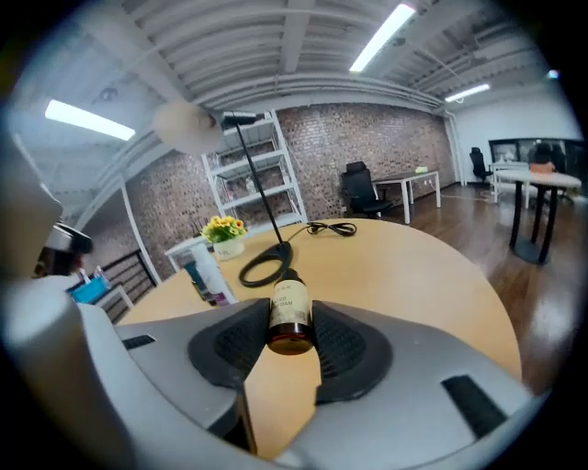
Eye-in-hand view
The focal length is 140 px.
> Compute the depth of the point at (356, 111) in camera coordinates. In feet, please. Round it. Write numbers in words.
Seven feet.
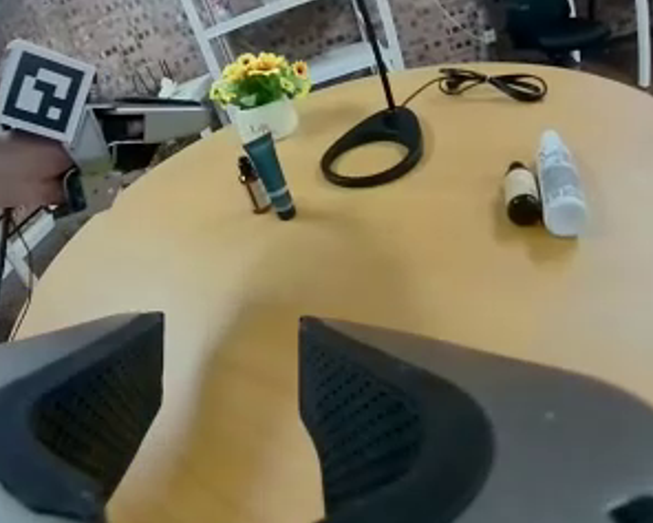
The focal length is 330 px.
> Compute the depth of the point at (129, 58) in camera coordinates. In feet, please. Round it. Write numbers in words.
Six feet.
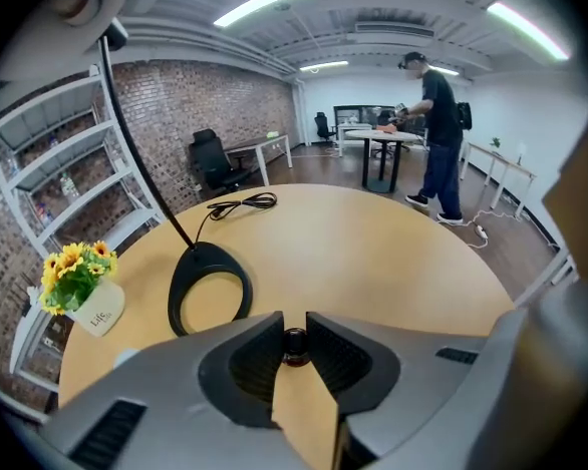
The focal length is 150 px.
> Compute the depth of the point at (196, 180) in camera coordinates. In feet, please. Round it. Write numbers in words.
Six feet.
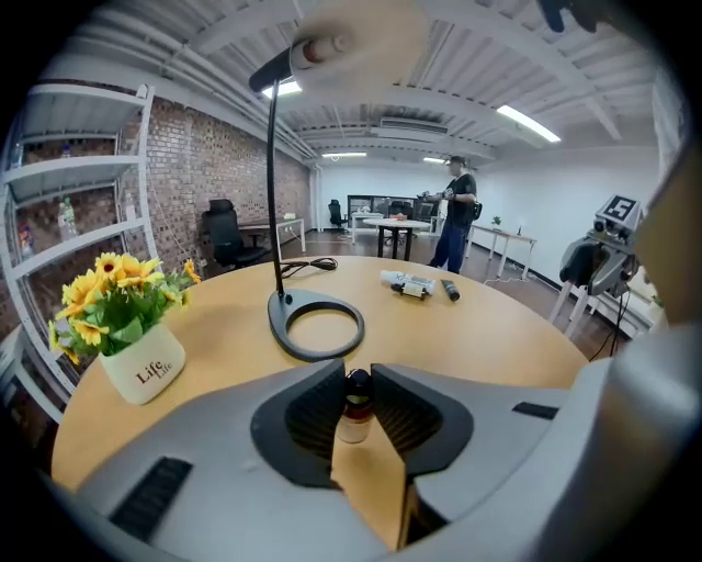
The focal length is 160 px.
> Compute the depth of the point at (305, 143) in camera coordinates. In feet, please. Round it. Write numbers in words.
Twelve feet.
